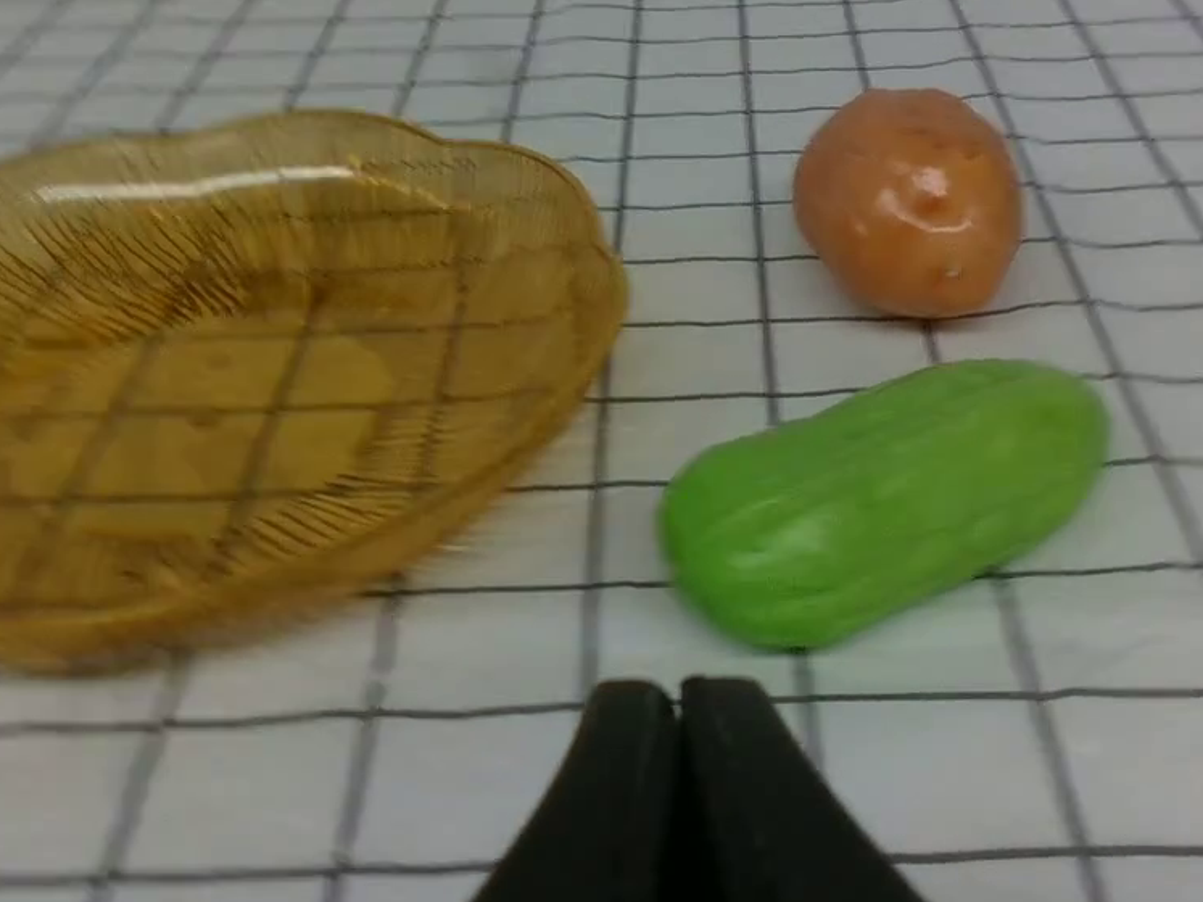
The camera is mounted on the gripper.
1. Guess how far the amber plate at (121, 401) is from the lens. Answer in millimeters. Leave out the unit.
433
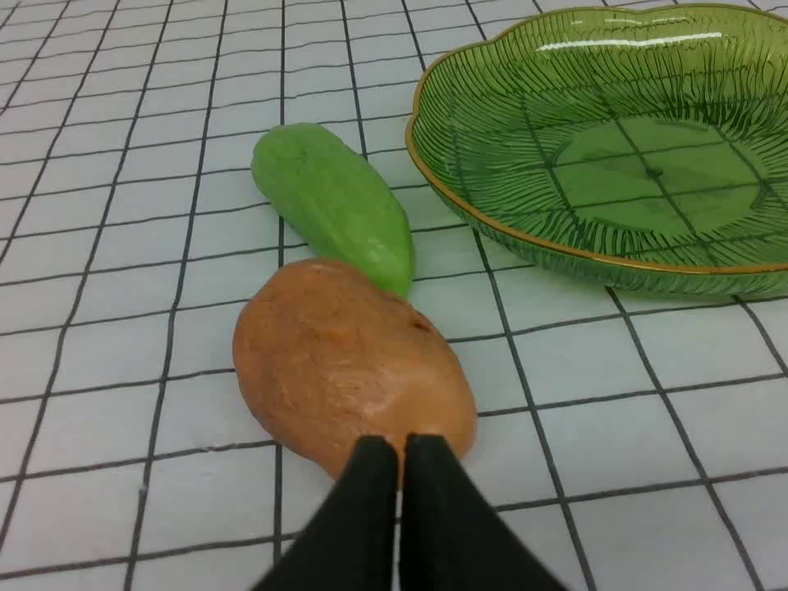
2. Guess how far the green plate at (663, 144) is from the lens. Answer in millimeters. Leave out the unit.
402
